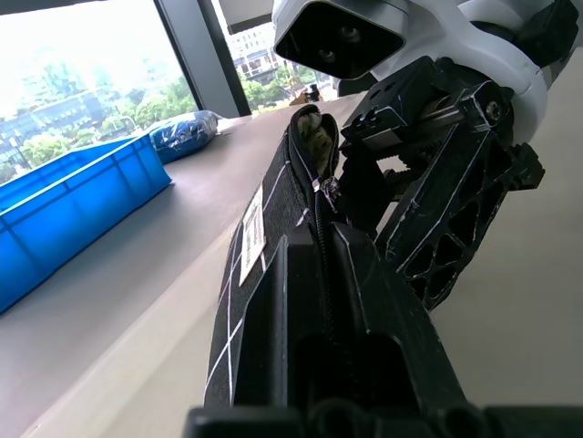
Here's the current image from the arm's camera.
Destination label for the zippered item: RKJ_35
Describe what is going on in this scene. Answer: A black robot gripper is at a dark zippered fabric item with pale lines on it, while a second black gripper on a white robot arm is at the zipper end. They are above a light-coloured tabletop near large windows. A blue plastic bin sits off to the left, and trees and buildings can be seen outside.
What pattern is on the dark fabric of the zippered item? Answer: Thin white crossing lines
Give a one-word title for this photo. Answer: Robotics
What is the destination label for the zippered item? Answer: The destination label for the zippered item is RKJ_35.
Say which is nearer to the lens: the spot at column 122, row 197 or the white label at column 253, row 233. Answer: The white label at column 253, row 233.
